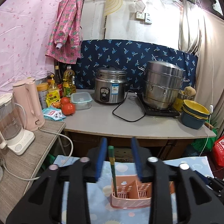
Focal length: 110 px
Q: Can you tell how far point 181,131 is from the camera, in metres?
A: 0.552 metres
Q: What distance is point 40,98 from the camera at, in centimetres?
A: 62.4 centimetres
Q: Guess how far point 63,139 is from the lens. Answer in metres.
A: 0.668 metres
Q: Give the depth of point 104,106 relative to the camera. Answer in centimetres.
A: 76.8 centimetres
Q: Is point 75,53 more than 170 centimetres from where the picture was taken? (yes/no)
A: No
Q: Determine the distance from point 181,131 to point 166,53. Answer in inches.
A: 28.5 inches
